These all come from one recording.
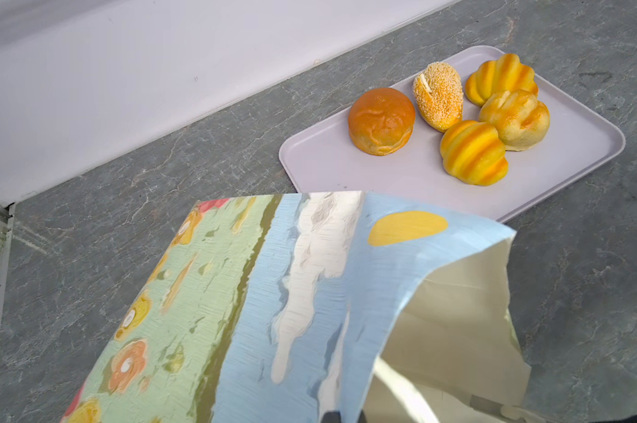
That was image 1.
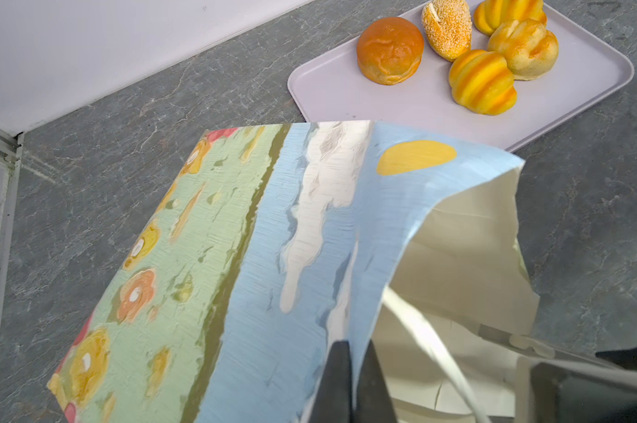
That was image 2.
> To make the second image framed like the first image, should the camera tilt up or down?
Up
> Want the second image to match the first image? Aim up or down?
Up
